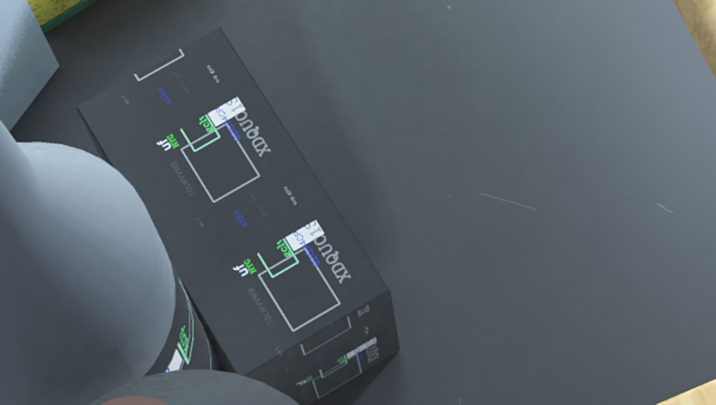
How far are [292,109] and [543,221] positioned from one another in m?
0.111

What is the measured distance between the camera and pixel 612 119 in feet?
2.490

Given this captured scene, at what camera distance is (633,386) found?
2.359 ft

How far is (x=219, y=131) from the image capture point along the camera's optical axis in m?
0.691

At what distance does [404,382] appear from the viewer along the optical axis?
28.56 inches

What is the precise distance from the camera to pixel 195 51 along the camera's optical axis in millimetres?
703

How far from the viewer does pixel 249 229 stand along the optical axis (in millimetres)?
676

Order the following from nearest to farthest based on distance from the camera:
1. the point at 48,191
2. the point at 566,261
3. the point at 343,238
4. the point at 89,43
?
the point at 48,191, the point at 343,238, the point at 566,261, the point at 89,43

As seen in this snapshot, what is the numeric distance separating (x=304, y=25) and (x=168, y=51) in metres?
0.057

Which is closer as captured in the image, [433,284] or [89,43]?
[433,284]

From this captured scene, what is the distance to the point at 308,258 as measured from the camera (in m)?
0.671

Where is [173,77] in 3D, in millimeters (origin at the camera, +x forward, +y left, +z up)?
(700, 68, 46)

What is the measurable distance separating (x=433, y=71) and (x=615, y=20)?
3.03 inches

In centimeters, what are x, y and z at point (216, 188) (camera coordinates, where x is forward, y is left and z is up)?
(68.3, 5.1, 0.5)

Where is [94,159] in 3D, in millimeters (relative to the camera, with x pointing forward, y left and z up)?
(558, 77, 13)

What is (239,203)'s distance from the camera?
680 mm

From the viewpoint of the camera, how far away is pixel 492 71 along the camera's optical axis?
77.0 cm

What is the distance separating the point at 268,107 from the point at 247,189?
0.107 feet

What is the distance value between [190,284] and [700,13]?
20.7 centimetres

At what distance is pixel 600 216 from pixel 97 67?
8.42 inches

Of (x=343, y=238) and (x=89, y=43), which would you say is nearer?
(x=343, y=238)

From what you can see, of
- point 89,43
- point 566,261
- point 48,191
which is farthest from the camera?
point 89,43

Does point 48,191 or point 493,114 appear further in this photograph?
point 493,114
